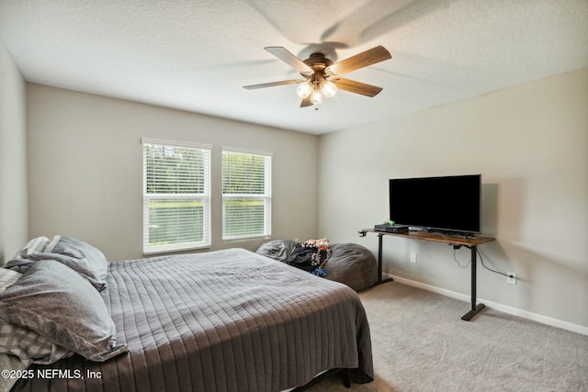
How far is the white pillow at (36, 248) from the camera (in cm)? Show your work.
Edge pixels: (18, 254), (50, 241)
Physical size ≈ 25.1 cm
Size in pixels = √((50 - 18)² + (254 - 241)²) = 35 px
Focal length ≈ 270 px
Distance from the camera = focal length · physical size / size in pixels = 270 · 25.1 / 35 = 193.6 cm
